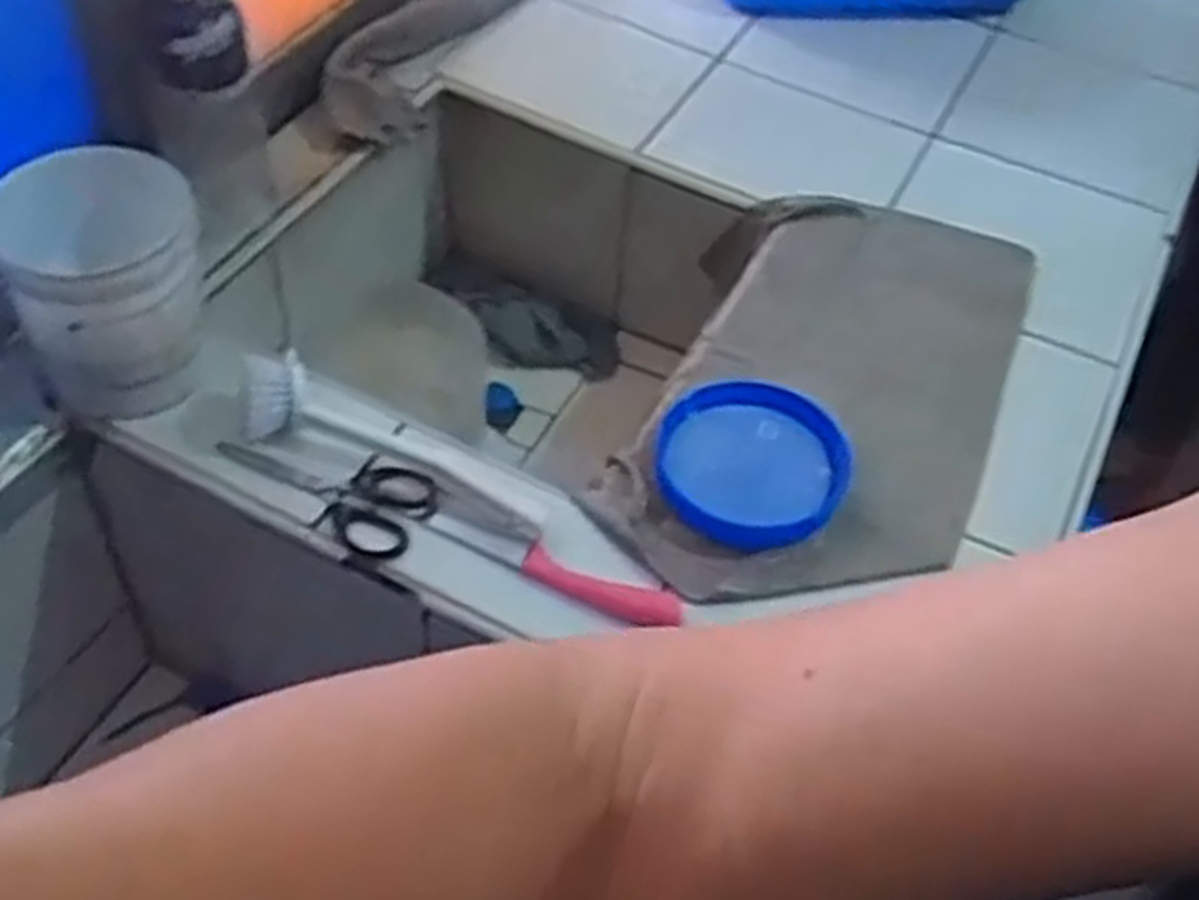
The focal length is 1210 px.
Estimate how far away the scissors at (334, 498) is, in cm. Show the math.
Edges: (217, 450), (433, 483)
Actual size across the view ≈ 13.7 cm
Size in the image = √((433 − 217)² + (483 − 450)²) = 219 px
Distance from the camera = focal length × actual size / size in the image = 1210 × 13.7 / 219 = 75.7 cm
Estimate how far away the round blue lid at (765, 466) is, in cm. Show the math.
Edges: (653, 463), (853, 463)
Actual size across the view ≈ 12.9 cm
Size in the image = 853 − 653 = 200 px
Distance from the camera = focal length × actual size / size in the image = 1210 × 12.9 / 200 = 78.0 cm
